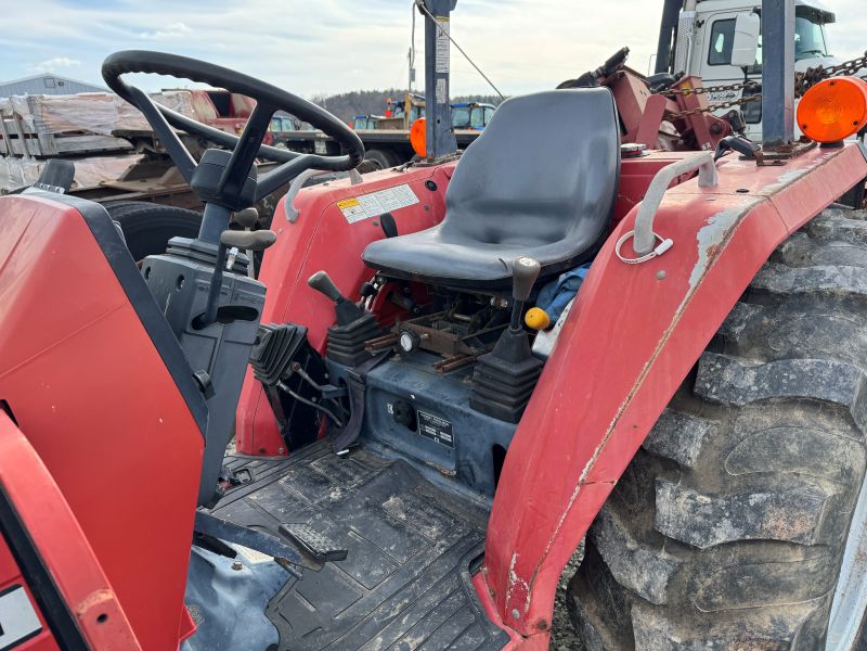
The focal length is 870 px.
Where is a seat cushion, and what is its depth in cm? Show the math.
Position in the image: (520, 194)
Endpoints: (401, 277), (616, 116)
Span in pixels = √((616 - 401)² + (277 - 116)²) = 269 px
Physical span ≈ 56.3 cm
Depth = focal length · physical span / span in pixels = 870 · 56.3 / 269 = 182.1 cm
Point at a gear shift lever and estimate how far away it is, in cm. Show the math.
Position in the image: (508, 357)
Endpoints: (497, 418), (528, 257)
Span in pixels = √((528 - 497)² + (418 - 257)²) = 164 px
Physical span ≈ 28.1 cm
Depth = focal length · physical span / span in pixels = 870 · 28.1 / 164 = 149.1 cm
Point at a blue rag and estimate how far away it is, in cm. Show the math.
Position in the image: (560, 292)
Endpoints: (544, 309), (587, 263)
Span in pixels = √((587 - 544)² + (309 - 263)²) = 63 px
Physical span ≈ 11.8 cm
Depth = focal length · physical span / span in pixels = 870 · 11.8 / 63 = 163.0 cm
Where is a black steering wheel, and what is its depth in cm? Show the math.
Position in the image: (243, 148)
Endpoints: (102, 74), (347, 169)
Span in pixels = √((347 - 102)² + (169 - 74)²) = 263 px
Physical span ≈ 37.7 cm
Depth = focal length · physical span / span in pixels = 870 · 37.7 / 263 = 124.7 cm
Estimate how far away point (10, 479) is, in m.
0.937
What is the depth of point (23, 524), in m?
0.936
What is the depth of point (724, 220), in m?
1.261
